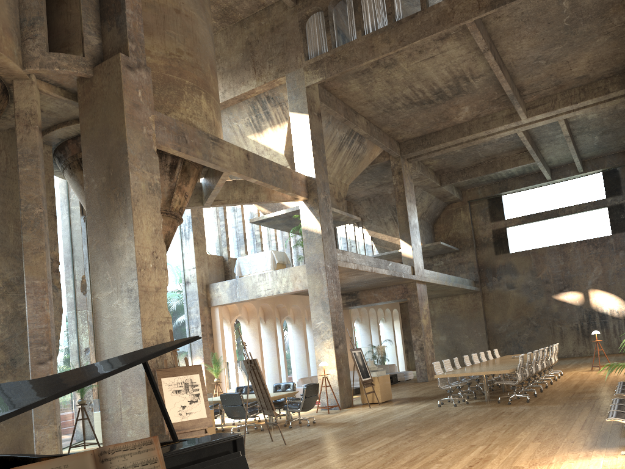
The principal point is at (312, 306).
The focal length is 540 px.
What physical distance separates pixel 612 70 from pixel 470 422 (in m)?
13.7

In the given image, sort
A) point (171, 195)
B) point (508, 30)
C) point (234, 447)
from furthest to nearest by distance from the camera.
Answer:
point (508, 30)
point (171, 195)
point (234, 447)

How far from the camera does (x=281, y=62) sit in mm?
15150

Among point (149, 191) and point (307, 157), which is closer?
point (149, 191)

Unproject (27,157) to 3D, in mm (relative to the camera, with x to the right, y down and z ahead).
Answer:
(-4481, -2357, 8442)

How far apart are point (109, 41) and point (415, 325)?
1477 cm

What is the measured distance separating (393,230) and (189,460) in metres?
26.7

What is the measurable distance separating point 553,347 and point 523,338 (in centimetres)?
1173

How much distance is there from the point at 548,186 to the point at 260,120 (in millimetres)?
45307

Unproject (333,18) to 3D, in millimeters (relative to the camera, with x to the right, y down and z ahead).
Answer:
(577, -7916, 14697)

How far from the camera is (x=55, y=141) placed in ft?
35.8

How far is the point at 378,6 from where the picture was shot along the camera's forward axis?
45.8 feet

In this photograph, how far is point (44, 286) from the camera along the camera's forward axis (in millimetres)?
8293

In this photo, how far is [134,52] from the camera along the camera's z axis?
28.2 ft

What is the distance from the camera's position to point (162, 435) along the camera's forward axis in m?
8.03

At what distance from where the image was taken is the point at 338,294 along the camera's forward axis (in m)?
14.7

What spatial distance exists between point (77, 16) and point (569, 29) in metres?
12.2

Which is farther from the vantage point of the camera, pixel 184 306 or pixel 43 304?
pixel 184 306

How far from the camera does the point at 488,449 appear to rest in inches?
282

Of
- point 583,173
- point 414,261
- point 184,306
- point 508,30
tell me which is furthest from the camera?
point 184,306

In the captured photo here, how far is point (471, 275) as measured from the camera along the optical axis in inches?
1126

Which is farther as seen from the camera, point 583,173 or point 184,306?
point 184,306

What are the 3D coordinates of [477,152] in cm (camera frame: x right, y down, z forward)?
(711, -666, 2311)
